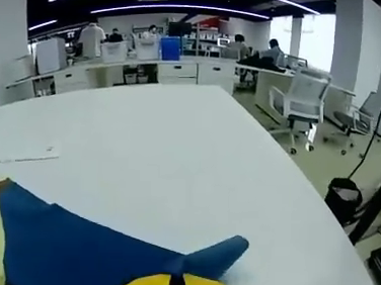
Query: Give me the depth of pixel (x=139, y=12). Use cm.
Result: 502.6 cm
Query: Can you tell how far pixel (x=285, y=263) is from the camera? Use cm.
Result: 18.9 cm
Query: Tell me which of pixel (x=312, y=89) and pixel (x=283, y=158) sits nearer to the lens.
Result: Pixel (x=283, y=158)
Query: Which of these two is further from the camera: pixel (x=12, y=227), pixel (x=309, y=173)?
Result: Pixel (x=309, y=173)
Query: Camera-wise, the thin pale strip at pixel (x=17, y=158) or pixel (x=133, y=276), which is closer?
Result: Pixel (x=133, y=276)
